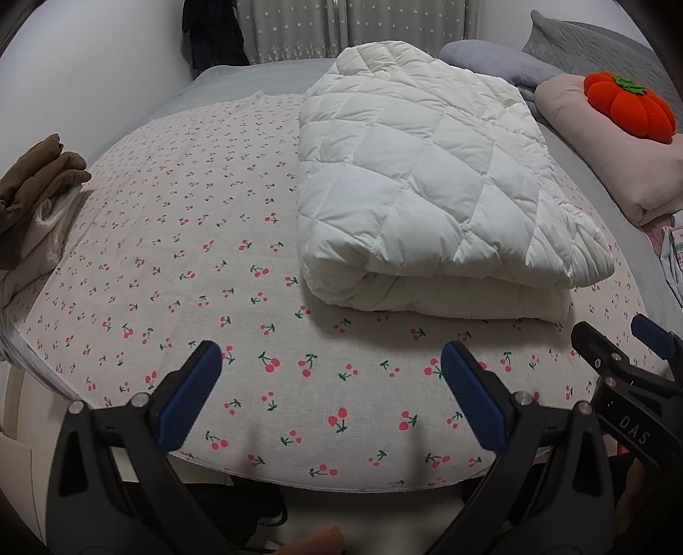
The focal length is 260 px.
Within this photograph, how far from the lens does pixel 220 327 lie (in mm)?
200

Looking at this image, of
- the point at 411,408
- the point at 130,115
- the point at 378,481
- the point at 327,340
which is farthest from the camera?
the point at 130,115

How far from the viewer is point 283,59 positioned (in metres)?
1.80

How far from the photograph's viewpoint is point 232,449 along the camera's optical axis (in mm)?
141

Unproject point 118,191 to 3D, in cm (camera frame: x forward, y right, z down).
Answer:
(36.4, -40.6, -15.4)

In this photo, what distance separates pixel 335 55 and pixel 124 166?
2.23 meters

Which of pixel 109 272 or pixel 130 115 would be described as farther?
pixel 130 115

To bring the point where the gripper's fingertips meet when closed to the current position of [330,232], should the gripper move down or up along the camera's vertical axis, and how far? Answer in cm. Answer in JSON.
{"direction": "up", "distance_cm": 5.8}

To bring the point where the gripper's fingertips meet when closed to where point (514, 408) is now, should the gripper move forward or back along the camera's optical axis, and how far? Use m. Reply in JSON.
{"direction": "back", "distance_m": 0.073}

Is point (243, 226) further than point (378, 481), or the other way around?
point (243, 226)

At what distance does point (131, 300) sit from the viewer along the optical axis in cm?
21.8

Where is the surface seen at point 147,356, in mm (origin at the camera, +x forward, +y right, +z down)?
(182, -162, 75)

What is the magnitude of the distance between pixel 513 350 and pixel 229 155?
1.519 feet

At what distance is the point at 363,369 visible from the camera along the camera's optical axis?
17.7 centimetres

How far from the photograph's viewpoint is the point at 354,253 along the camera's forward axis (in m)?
0.15

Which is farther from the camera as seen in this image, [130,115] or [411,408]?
[130,115]

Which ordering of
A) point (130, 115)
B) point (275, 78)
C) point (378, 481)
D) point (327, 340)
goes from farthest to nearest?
point (130, 115), point (275, 78), point (327, 340), point (378, 481)

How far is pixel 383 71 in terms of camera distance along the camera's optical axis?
0.717 feet

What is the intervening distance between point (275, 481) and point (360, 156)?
230 millimetres

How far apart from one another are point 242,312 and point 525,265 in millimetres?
212

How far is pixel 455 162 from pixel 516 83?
2.918 feet

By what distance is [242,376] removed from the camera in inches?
6.89

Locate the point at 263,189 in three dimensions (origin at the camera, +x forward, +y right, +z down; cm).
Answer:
(30.9, -8.4, -10.2)

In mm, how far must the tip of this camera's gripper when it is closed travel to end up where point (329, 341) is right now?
63

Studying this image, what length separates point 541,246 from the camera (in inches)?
4.98

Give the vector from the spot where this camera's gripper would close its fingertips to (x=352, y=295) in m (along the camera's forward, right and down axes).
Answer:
(0.048, 0.015, -0.018)
